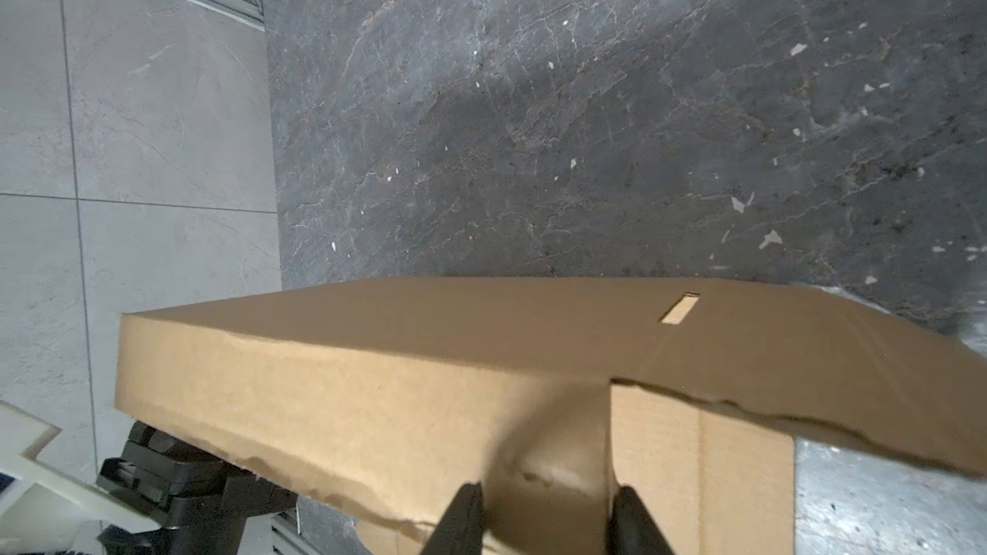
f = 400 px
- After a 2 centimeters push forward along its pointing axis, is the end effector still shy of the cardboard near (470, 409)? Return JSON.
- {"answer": false}
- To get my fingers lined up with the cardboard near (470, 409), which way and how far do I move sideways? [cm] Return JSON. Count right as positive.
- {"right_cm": -1.7}
